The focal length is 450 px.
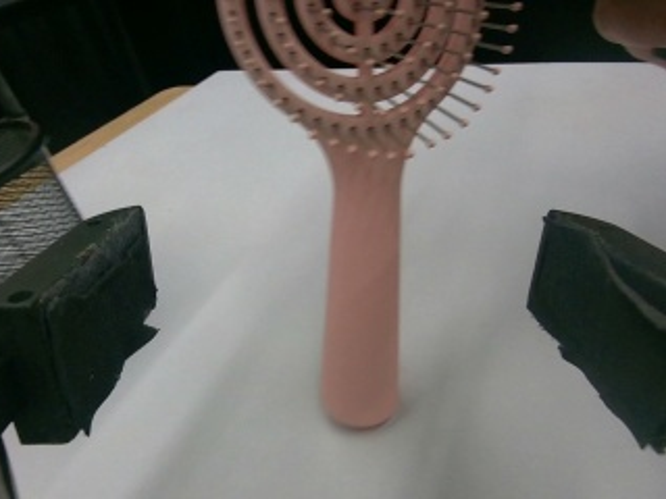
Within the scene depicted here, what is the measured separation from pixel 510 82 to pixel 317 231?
0.828 feet

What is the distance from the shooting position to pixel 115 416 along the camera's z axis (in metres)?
0.193

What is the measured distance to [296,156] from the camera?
35.7cm

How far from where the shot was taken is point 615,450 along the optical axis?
0.517 feet

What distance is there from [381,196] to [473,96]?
0.300 m

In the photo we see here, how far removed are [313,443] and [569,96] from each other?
342 millimetres

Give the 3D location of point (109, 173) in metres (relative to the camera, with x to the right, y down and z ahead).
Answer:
(-0.198, -0.067, 0.388)

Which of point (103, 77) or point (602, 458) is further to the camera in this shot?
point (103, 77)

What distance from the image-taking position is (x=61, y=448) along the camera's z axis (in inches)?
7.26

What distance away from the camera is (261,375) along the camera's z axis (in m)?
0.200

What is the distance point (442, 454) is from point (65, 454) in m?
0.152

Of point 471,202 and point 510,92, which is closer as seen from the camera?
point 471,202

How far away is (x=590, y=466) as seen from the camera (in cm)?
15.4

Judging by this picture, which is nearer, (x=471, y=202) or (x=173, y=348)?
(x=173, y=348)

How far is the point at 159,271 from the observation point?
0.269 meters

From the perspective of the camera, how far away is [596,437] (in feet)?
0.530

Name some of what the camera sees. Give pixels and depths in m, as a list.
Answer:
- handle (363, 302): 0.151 m

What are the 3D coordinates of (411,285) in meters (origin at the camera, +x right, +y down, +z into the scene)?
(0.039, 0.018, 0.232)
